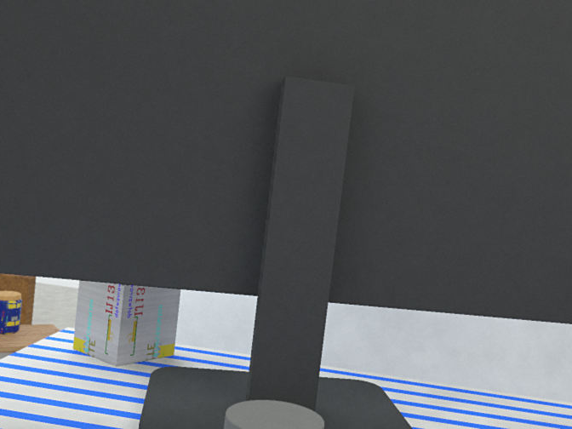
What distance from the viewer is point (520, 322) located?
982mm

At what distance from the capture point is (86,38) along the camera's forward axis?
561mm

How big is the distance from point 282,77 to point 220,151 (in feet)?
0.258

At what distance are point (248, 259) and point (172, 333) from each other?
0.637 ft

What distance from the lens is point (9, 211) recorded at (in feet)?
1.855

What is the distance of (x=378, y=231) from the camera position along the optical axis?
60.1 cm

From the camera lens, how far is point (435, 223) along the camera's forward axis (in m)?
0.606

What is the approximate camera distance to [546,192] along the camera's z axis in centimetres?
61.5

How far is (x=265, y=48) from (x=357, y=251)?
0.604ft

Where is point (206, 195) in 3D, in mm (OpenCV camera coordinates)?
(-65, -16, 582)

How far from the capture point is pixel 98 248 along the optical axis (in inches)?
22.66

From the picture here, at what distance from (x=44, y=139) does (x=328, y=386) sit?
33.4cm

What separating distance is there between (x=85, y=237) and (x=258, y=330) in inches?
6.17

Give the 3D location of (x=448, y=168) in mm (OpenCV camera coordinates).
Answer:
(138, -39, 603)

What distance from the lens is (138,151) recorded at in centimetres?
57.3

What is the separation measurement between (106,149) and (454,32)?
30.2 cm

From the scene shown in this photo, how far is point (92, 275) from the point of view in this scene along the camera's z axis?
577 millimetres

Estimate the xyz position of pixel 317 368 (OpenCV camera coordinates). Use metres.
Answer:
(0.026, 0.125, 0.578)
